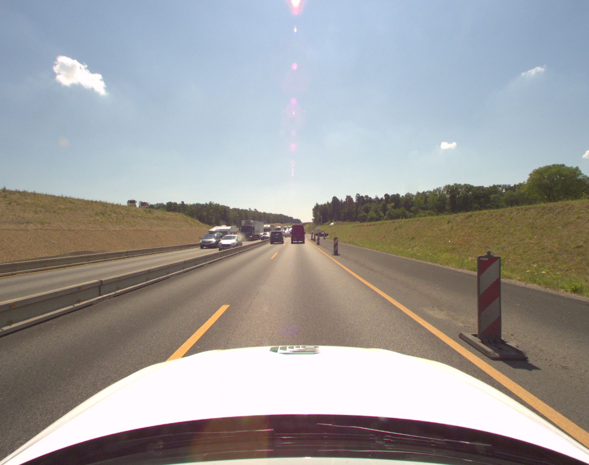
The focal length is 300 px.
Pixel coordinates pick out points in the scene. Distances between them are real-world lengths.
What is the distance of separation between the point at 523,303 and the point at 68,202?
87.8 metres

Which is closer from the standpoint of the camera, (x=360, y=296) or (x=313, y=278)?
(x=360, y=296)

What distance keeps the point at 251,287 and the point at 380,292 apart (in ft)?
11.6

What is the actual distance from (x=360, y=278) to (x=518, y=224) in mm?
12743

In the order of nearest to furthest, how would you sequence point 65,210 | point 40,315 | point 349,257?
point 40,315
point 349,257
point 65,210

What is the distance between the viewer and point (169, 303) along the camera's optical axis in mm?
6799

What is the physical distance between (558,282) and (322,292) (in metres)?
7.11

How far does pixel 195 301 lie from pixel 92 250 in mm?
52815

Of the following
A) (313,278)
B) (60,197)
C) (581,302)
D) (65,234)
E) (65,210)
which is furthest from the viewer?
(60,197)

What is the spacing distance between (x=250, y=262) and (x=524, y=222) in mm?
15293

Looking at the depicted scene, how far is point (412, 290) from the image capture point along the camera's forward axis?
7.94 m

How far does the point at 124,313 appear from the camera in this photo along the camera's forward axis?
5918mm

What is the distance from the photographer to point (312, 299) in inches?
272

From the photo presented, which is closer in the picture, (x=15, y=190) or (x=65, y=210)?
(x=15, y=190)

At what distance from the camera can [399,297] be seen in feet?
23.4

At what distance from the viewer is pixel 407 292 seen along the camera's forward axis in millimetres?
7587

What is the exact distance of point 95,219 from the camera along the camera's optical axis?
71.2 meters

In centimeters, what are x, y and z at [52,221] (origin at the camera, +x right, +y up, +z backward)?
(-4607, 201, -5646)

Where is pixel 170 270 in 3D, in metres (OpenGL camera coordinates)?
(-4.56, -1.39, -10.92)

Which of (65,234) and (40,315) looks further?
(65,234)

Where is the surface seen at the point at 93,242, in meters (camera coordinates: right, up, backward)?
(-35.57, -1.77, -52.68)

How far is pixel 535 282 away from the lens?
9.73 m

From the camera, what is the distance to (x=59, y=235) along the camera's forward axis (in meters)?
47.7
